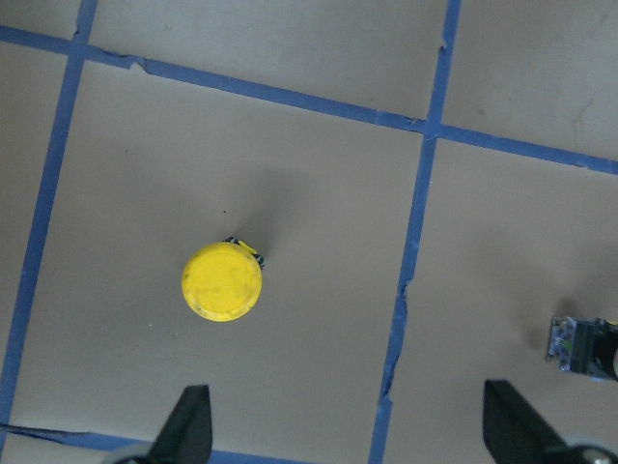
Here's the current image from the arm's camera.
Determine the left-right offset of the yellow button at (222, 275) from the fingertips.
1. left 54 millimetres
2. right 54 millimetres

1.

Robot, how far up or down in your own frame do you need to shift to line up with the yellow button at (222, 275)?
1. up 31 millimetres
2. down 31 millimetres

1.

